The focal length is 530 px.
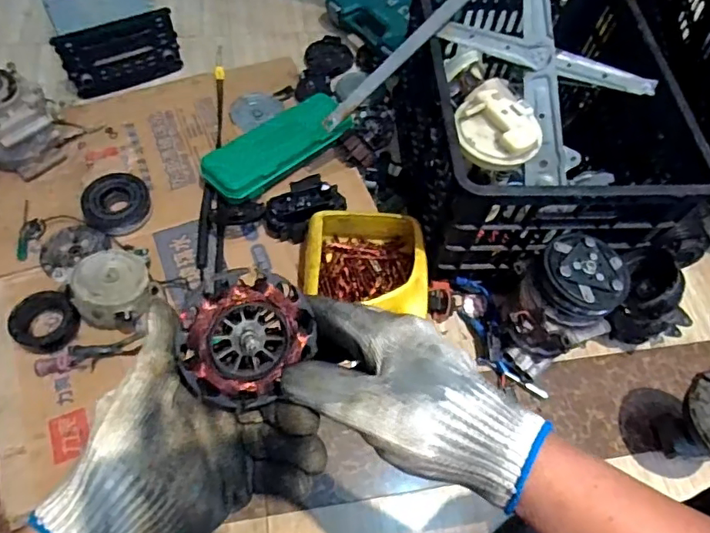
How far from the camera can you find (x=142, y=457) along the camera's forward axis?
269 millimetres

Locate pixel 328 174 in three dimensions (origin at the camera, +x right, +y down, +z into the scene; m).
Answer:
(-0.048, -0.165, 0.960)

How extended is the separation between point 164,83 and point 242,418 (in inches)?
35.90

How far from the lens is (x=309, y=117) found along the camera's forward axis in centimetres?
96.6

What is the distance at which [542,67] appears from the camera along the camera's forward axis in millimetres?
752

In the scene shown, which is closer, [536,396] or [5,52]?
[536,396]

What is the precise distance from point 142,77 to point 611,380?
1.014 metres

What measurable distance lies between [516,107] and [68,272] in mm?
665

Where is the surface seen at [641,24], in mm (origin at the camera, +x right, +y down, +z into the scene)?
(426, -361, 796)

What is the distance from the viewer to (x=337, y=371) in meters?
0.292

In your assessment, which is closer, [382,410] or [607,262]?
[382,410]

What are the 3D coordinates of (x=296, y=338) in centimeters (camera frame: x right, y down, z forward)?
(-3.3, 4.1, 30.7)

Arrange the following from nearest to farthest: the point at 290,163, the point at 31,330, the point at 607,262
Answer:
the point at 607,262
the point at 31,330
the point at 290,163

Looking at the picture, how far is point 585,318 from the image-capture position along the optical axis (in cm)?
70.9

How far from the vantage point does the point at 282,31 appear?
117.2cm

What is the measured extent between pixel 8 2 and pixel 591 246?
1300mm

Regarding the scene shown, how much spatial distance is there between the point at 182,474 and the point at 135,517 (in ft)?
0.097

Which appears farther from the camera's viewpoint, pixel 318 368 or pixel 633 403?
pixel 633 403

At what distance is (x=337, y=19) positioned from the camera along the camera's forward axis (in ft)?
3.793

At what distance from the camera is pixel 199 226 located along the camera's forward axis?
89.6cm

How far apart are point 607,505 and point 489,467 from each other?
0.055m

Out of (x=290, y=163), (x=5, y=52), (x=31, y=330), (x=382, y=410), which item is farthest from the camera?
(x=5, y=52)

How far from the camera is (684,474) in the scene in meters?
0.779
